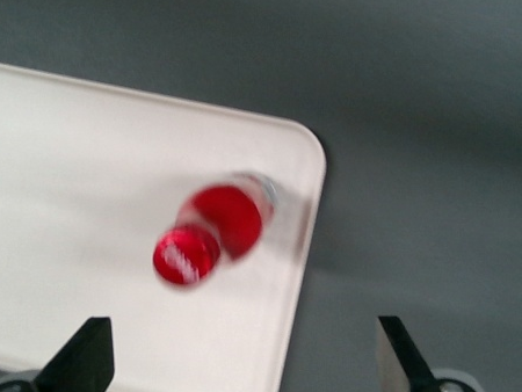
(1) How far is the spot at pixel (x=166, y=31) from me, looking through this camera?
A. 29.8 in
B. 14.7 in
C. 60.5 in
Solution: B.
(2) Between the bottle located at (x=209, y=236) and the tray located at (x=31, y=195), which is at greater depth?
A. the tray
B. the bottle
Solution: A.
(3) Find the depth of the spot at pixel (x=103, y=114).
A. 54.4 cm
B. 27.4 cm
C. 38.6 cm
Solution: C.
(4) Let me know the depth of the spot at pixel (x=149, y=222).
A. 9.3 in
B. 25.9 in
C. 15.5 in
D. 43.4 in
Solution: C.
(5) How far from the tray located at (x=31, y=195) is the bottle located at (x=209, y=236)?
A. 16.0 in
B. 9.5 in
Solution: B.
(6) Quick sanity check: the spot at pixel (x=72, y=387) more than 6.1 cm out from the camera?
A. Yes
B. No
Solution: A.
